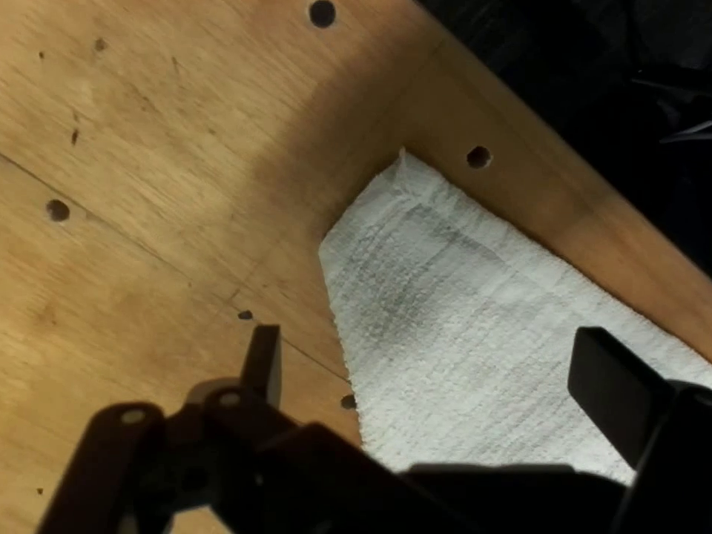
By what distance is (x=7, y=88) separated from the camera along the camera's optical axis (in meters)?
0.20

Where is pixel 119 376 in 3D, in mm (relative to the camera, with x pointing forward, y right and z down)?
(261, -116, 54)

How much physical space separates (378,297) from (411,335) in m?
0.03

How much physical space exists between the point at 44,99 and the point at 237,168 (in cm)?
7.8

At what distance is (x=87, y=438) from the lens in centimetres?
9.8

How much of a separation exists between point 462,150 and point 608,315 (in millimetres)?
104

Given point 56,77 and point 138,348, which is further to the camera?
point 138,348

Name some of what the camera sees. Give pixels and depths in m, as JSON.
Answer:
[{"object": "towel", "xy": [472, 348], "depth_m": 0.258}]

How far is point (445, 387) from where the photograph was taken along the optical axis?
0.27 metres

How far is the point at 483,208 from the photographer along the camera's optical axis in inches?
8.96

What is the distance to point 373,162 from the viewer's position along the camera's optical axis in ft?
0.72

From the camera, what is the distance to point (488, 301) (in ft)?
0.81

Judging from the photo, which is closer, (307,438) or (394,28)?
(307,438)

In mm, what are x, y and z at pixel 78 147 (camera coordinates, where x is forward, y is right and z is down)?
(212, -111, -48)

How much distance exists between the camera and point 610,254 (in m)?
0.24

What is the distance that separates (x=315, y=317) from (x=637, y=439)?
14.8cm

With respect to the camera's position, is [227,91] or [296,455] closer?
[296,455]

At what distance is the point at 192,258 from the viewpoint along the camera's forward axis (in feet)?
0.77
